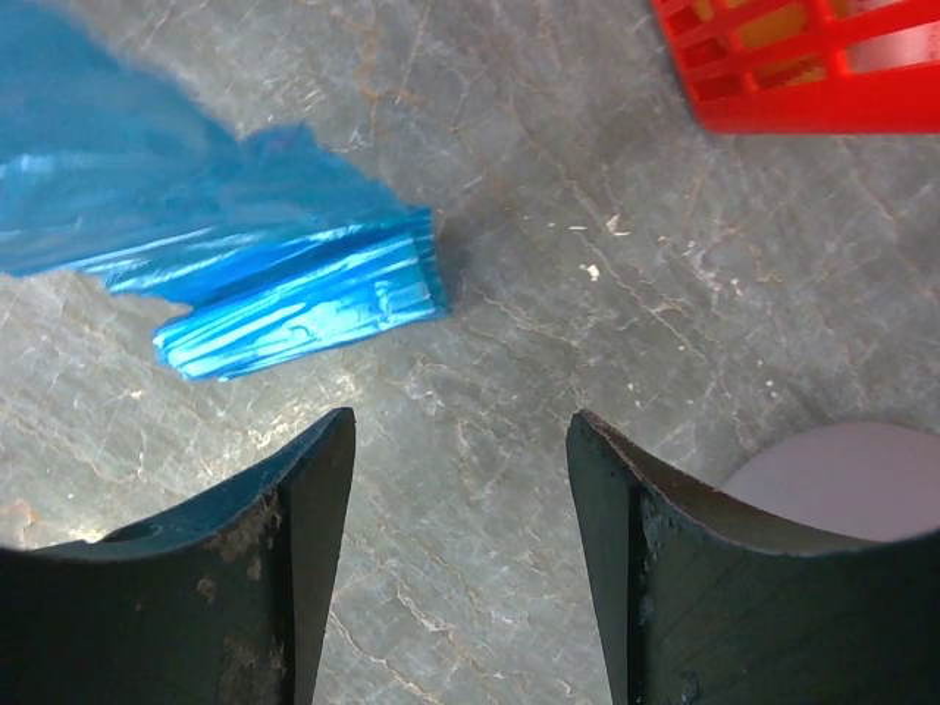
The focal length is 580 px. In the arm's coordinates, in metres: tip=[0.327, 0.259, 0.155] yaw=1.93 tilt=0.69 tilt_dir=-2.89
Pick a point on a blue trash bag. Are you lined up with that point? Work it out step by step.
Blue trash bag: at (295, 256)
Going straight down, the gripper lands at: (436, 333)
Error right in the image ≈ -0.060 m
Error up in the image ≈ 0.041 m
Image right, in the arm's axes = (cos(yaw), sin(yaw)) = (cos(1.93), sin(1.93)) = (-0.352, 0.936)
Image up, in the arm's axes = (-sin(yaw), cos(yaw)) = (-0.936, -0.352)
Move = error right × image right + error up × image up = -0.060 × (-0.352, 0.936) + 0.041 × (-0.936, -0.352) = (-0.017, -0.071) m
Target = tip + move = (0.327, 0.259) + (-0.017, -0.071) = (0.310, 0.188) m
Length of the move = √((-0.017)² + (-0.071)²) = 0.073 m
Lined up (within 0.02 m)? 0.073 ≥ 0.02, so no
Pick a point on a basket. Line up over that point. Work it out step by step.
Basket: at (798, 66)
Going straight down, the gripper lands at: (436, 333)
Error right in the image ≈ 0.112 m
Error up in the image ≈ 0.100 m
Image right, in the arm's axes = (cos(yaw), sin(yaw)) = (cos(1.93), sin(1.93)) = (-0.352, 0.936)
Image up, in the arm's axes = (-sin(yaw), cos(yaw)) = (-0.936, -0.352)
Move = error right × image right + error up × image up = 0.112 × (-0.352, 0.936) + 0.100 × (-0.936, -0.352) = (-0.133, 0.070) m
Target = tip + move = (0.327, 0.259) + (-0.133, 0.070) = (0.194, 0.329) m
Length of the move = √((-0.133)² + 0.070²) = 0.150 m
Lined up to begin with (within 0.02 m)? 0.150 ≥ 0.02, so no
